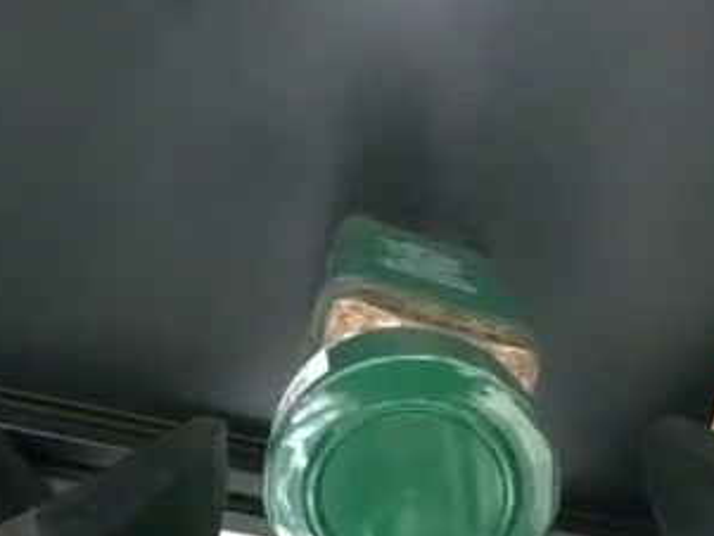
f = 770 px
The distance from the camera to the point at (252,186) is 21 centimetres.
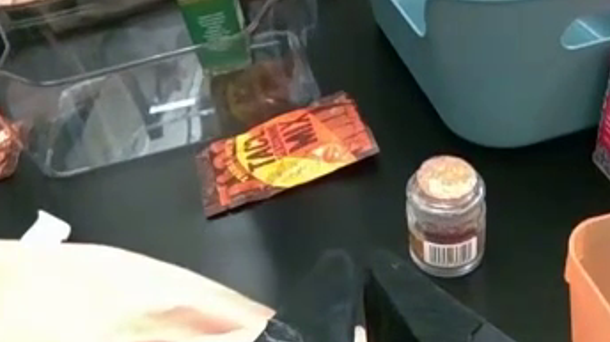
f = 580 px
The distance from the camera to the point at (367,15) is 55 centimetres.
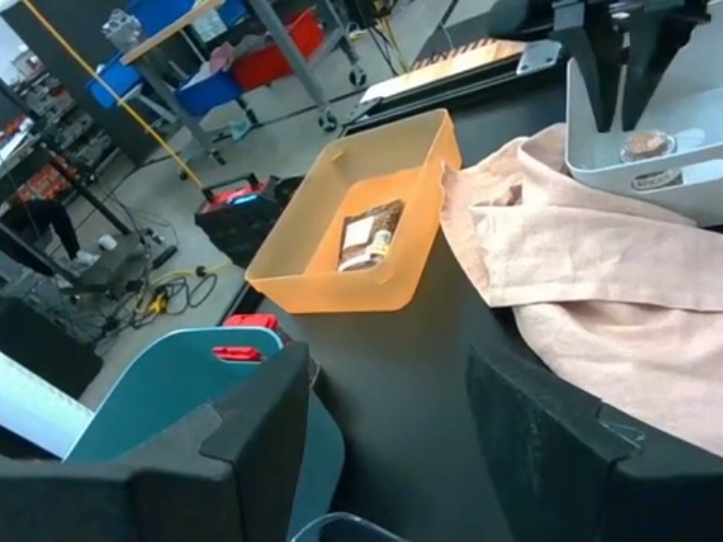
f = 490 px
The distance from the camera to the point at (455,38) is 311 centimetres.
